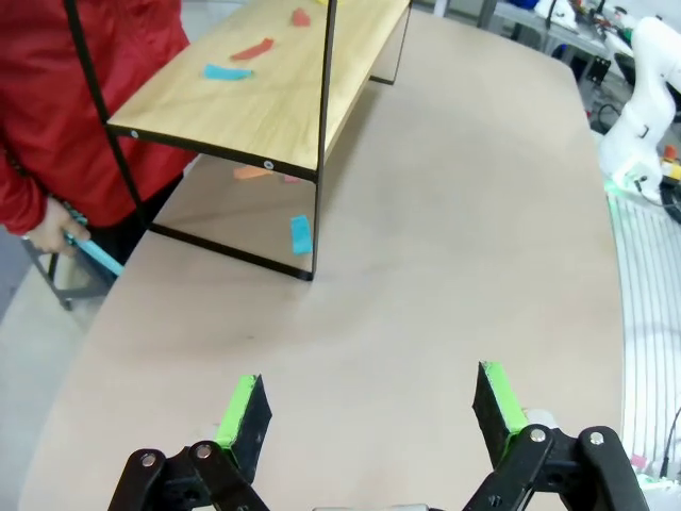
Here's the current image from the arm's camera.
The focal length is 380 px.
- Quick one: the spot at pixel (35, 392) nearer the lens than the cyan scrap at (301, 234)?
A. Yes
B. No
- B.
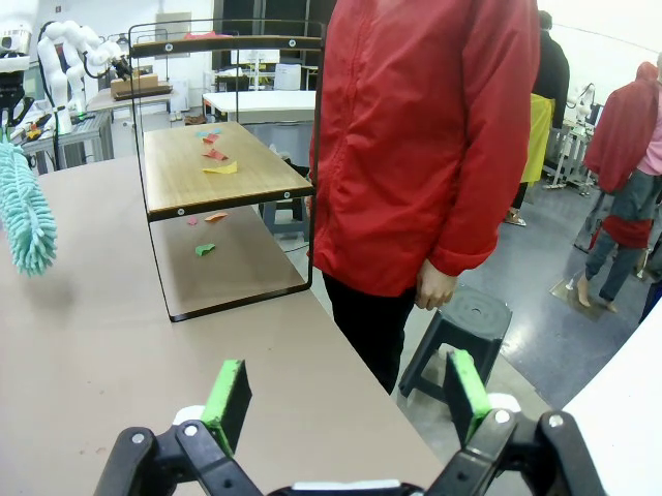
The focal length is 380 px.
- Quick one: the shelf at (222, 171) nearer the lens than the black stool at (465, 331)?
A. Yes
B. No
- A.
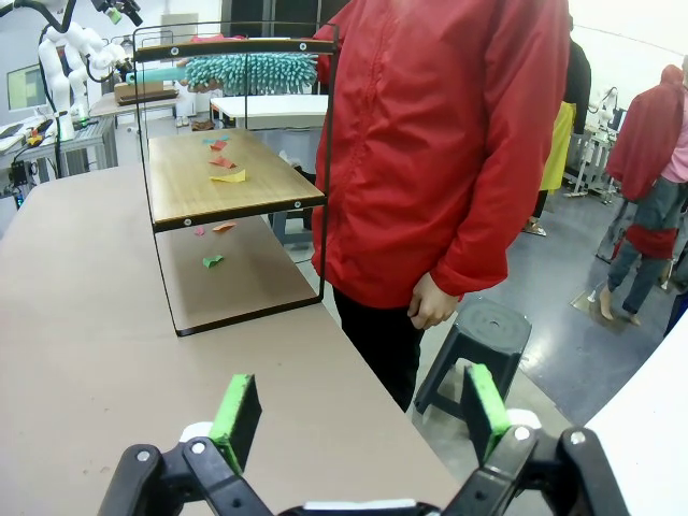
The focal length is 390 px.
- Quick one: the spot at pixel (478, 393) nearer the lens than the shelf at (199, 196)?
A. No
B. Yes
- B.
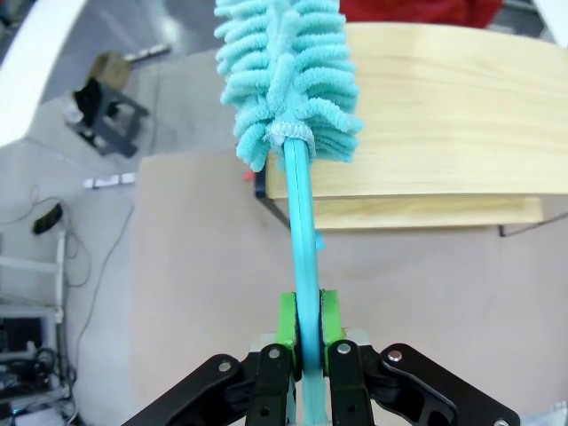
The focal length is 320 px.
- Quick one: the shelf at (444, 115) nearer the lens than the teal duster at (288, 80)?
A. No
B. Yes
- A.
